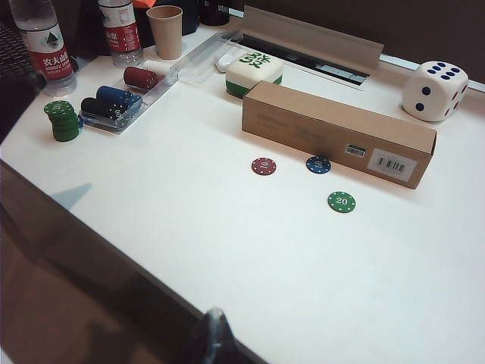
- Hey, how wide's the rectangular box?
- 9.0 cm
- Guess the length of the rectangular box.
- 29.2 cm
- How far are the rectangular box at (339, 133) and the worktop at (228, 251) from each other?
- 24.2 cm
- Say the depth of the rectangular box.
- 51.5 cm
- what depth is the worktop at
- 42.8 cm
